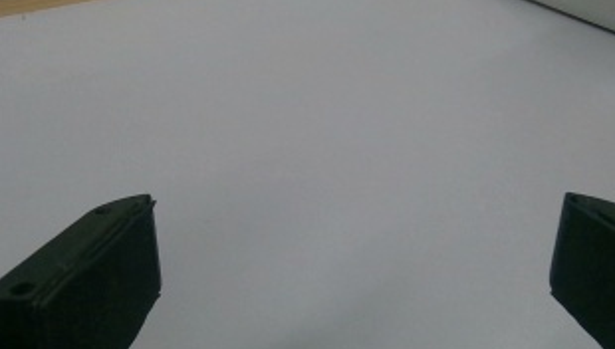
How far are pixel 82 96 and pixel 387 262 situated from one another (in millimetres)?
191

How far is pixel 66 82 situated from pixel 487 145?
24.3cm

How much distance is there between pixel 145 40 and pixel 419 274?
9.42 inches

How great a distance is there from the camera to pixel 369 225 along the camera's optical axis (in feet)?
0.61

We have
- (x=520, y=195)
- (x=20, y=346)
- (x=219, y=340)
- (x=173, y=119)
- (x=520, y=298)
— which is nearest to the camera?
(x=20, y=346)

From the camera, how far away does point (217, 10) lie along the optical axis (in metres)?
0.34

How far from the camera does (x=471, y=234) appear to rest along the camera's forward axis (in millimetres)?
187

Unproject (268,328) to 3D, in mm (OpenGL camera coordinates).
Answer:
(-13, -53, -148)

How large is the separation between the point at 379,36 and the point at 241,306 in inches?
9.59

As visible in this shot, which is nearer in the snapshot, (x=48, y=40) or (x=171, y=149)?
(x=171, y=149)

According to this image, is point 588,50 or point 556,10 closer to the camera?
point 588,50

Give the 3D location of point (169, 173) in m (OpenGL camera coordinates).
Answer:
(-0.064, 0.000, -0.202)

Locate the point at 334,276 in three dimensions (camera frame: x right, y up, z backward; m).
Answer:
(0.010, -0.040, -0.166)

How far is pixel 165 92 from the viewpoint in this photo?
0.25m

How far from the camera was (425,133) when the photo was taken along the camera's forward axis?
9.44 inches

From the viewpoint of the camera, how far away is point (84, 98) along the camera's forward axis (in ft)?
0.79

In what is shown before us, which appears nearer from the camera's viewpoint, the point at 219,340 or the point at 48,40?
the point at 219,340

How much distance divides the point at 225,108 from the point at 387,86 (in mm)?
104

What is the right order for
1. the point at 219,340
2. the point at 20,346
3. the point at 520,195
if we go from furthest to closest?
the point at 520,195
the point at 219,340
the point at 20,346

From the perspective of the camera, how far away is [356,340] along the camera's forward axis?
0.483ft

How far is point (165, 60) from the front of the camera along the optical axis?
278 millimetres

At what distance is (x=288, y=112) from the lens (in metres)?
0.25

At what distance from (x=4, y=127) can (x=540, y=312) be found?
0.26m
